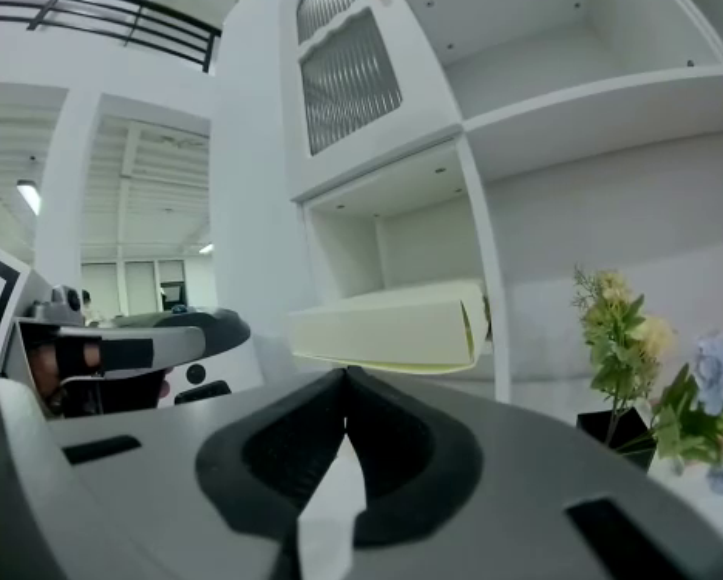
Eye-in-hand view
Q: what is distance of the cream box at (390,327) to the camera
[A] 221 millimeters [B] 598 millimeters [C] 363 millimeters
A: [A] 221 millimeters
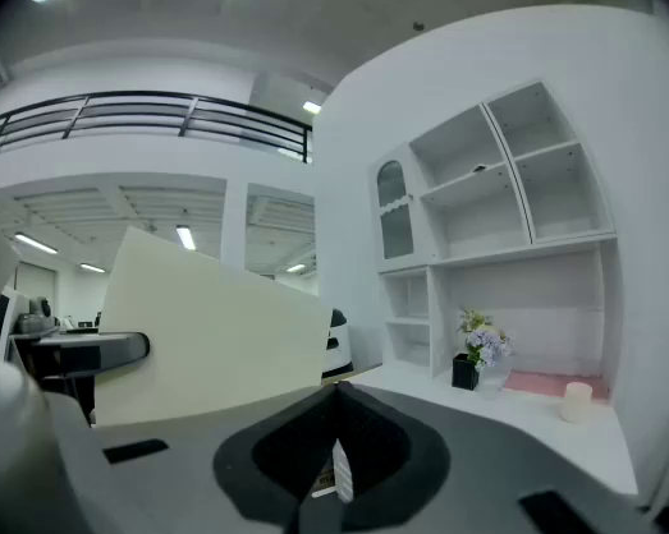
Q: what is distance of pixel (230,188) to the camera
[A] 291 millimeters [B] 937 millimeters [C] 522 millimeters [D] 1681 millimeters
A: [D] 1681 millimeters
